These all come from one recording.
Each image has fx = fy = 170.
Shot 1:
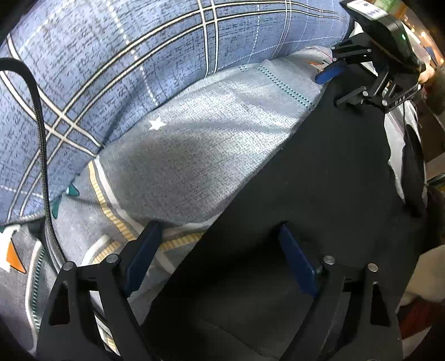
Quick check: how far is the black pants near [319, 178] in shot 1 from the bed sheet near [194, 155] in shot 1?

111mm

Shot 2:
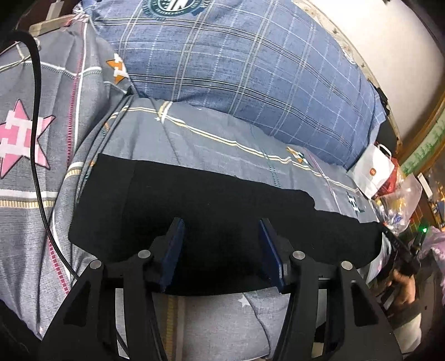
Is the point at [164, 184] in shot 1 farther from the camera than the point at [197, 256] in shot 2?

No

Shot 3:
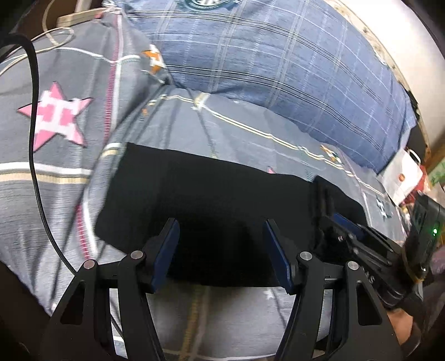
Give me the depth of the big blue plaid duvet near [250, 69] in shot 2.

371mm

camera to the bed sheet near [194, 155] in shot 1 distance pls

138mm

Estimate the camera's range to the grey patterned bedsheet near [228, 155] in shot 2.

301mm

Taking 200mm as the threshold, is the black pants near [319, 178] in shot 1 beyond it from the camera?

No

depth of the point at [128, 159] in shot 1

137mm

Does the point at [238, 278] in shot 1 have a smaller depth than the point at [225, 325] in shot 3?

Yes

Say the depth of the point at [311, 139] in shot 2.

543mm

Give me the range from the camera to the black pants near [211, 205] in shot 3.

165mm

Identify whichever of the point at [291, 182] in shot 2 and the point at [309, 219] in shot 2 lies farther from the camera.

The point at [291, 182] in shot 2

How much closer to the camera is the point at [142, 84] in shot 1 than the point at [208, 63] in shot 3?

216mm

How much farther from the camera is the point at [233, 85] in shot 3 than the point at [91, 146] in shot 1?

257mm

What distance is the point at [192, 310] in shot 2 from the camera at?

138mm

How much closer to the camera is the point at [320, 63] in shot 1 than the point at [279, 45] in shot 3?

77mm

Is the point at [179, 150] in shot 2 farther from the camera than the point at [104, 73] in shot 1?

Yes

